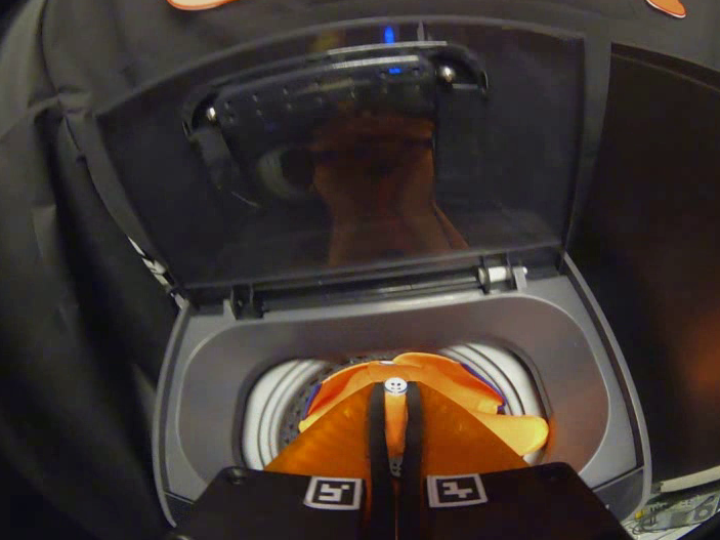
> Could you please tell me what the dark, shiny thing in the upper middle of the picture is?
The washing machine's open lid
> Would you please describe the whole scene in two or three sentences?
A grey top-loading washing machine stands with its dark, glossy lid raised, and orange cloth can be seen in its drum. A gripper with orange fingers and black-and-white square markers reaches in from the bottom of the view. Dark fabric hangs on the left, and a dark surface fills the right side.
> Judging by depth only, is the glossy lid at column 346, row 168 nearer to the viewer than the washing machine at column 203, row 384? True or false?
True
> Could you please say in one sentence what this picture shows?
A gripper is reaching into the opening of a top-loading washing machine that has orange fabric inside.
